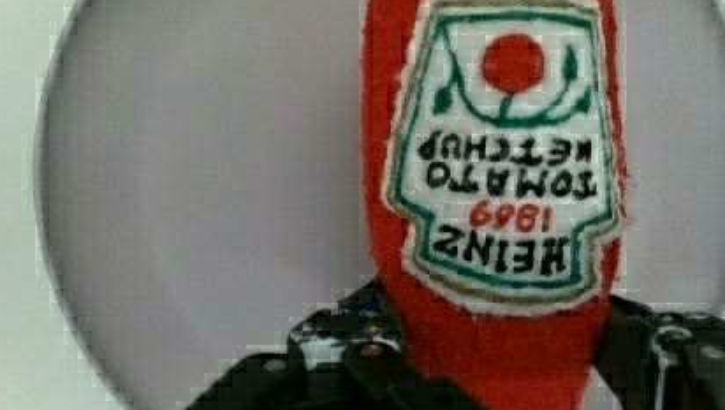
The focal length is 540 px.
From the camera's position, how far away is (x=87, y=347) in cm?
18.6

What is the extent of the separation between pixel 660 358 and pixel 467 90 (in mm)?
72

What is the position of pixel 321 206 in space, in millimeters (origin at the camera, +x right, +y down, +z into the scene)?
(-14, 1, 185)

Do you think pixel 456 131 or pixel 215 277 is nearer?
pixel 456 131

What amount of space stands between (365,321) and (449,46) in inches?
2.63

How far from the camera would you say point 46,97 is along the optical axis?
0.18 meters

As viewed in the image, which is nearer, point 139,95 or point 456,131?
point 456,131

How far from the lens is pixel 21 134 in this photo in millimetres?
178

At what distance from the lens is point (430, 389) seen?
0.285 feet

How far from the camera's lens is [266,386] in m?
0.10

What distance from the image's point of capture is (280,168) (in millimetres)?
183

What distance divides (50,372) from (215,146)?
95 mm

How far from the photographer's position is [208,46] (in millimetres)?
178

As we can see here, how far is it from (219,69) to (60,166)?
6.0 cm

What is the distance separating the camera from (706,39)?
0.591 feet

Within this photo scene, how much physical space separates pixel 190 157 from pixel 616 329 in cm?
13.7

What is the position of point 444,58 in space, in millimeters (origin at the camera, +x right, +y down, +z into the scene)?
(19, -34, 125)

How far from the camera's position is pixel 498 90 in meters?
0.12

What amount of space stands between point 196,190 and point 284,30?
6.1 cm

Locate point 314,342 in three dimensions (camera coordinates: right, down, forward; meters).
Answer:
(-0.010, 0.029, 0.117)
